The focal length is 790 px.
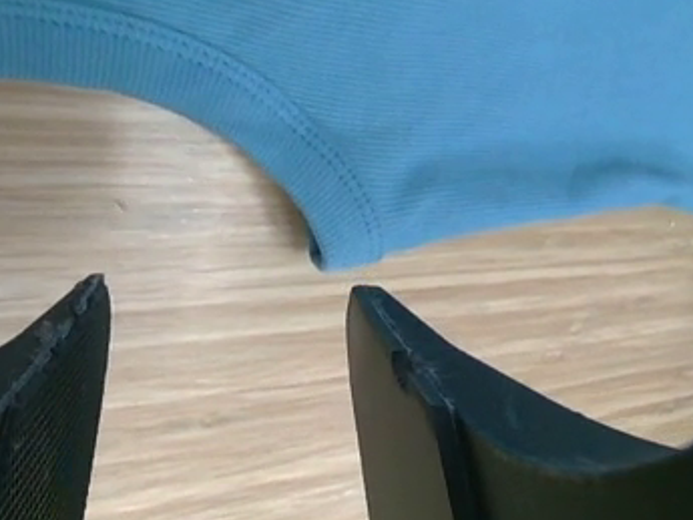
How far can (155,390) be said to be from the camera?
0.21 metres

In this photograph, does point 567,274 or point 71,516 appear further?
point 567,274

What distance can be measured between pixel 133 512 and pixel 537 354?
0.15m

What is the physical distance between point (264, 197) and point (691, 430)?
26.2cm

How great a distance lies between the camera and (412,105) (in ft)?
0.74

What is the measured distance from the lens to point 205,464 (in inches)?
9.11

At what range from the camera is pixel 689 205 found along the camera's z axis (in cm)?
31.9

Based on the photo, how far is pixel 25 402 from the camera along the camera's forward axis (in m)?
0.09

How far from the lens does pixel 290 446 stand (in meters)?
0.25

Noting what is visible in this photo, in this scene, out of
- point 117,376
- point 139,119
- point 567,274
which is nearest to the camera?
point 139,119

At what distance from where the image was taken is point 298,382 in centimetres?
24.0

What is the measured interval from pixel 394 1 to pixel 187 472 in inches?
5.72

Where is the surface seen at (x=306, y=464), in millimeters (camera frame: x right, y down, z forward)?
(-13, 64, 254)

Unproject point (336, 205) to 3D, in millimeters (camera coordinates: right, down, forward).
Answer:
(-3, -15, 222)

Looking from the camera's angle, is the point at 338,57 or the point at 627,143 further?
the point at 627,143

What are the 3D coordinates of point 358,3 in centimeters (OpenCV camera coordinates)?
(0.3, -6.8, 20.6)

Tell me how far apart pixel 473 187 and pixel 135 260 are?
107 mm

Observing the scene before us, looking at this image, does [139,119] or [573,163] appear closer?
[139,119]

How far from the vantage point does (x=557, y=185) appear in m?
0.27

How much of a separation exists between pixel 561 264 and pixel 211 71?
15.5 centimetres

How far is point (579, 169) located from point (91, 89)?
6.70 inches

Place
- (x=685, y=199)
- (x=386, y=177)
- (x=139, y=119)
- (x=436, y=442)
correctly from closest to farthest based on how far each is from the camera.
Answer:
1. (x=436, y=442)
2. (x=139, y=119)
3. (x=386, y=177)
4. (x=685, y=199)

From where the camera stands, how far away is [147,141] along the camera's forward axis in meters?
0.19
